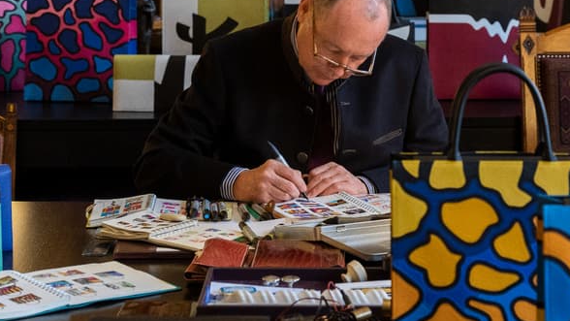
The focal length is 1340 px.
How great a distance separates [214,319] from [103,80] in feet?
10.3

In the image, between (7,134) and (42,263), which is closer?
(42,263)

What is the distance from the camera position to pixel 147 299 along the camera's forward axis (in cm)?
179

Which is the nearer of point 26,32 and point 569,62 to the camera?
point 569,62

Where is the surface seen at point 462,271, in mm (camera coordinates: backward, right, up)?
(-1388, 185, -115)

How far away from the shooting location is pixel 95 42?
169 inches

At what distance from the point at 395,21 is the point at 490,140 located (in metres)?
0.46

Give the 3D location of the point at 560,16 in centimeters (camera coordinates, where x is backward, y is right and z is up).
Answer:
(-464, 97, 51)

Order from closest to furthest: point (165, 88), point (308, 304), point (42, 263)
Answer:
point (308, 304)
point (42, 263)
point (165, 88)

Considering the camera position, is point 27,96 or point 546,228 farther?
point 27,96

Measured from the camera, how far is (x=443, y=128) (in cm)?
314

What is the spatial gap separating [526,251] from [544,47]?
204 centimetres

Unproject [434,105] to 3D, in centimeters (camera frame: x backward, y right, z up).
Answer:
(-315, 35, 13)

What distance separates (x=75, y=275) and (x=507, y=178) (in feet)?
2.42

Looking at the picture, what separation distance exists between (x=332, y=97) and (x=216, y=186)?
391 mm

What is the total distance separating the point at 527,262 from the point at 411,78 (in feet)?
5.71

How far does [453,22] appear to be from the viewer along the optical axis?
4195 mm

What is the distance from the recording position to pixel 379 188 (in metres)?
2.89

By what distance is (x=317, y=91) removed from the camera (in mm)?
3017

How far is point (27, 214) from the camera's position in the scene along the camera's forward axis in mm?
2383

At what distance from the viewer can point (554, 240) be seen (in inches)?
46.5

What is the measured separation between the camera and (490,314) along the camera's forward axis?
54.7 inches

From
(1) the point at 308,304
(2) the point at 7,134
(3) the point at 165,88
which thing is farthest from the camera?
(3) the point at 165,88
